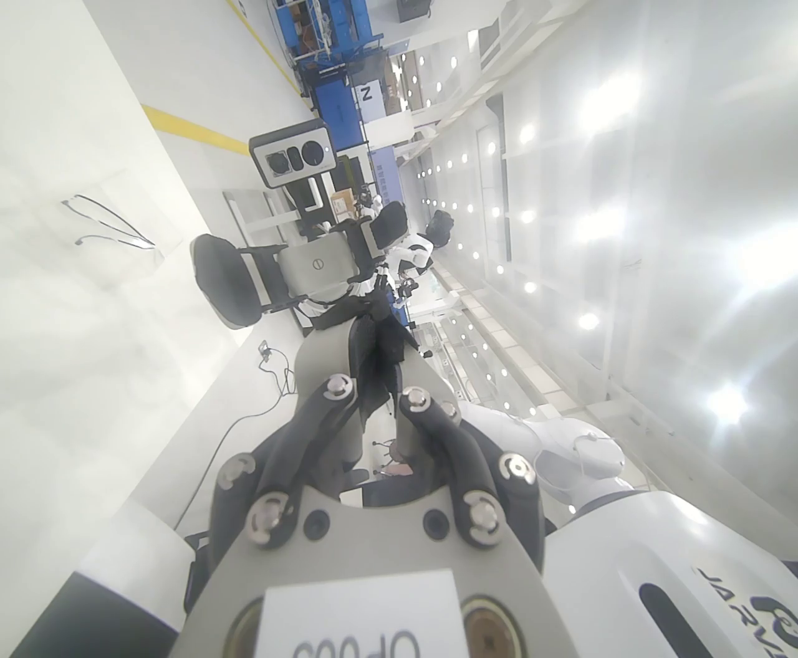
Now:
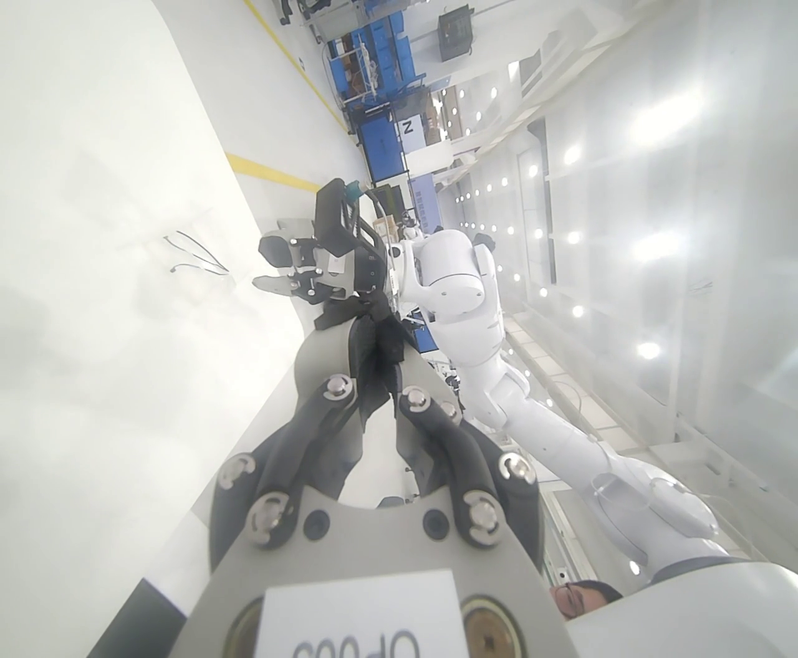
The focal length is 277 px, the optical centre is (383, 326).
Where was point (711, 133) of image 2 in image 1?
[647, 118]
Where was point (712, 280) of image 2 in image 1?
[641, 257]
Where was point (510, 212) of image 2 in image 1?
[469, 190]
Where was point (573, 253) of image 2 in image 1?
[526, 232]
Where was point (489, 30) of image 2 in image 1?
out of view
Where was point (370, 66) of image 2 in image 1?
[322, 20]
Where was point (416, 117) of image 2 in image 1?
[375, 83]
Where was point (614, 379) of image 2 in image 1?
[559, 349]
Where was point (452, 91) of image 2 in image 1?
[411, 57]
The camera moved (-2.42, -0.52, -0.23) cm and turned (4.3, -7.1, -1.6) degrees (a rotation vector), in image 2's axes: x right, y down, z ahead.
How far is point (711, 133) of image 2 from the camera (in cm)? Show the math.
In image 1: (647, 118)
Lens distortion: small
Without the rotation = (647, 118) rotated by (-4.3, 7.1, 1.6) degrees = (710, 132)
Disparity in x = 710 − 711 = -1 px, too small to triangulate
Estimated depth ≈ 330.6 cm
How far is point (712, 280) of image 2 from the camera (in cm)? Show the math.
In image 1: (641, 257)
Lens distortion: small
Without the rotation = (641, 257) rotated by (-4.3, 7.1, 1.6) degrees = (711, 279)
Disparity in x = 711 − 712 = -1 px, too small to triangulate
Estimated depth ≈ 361.3 cm
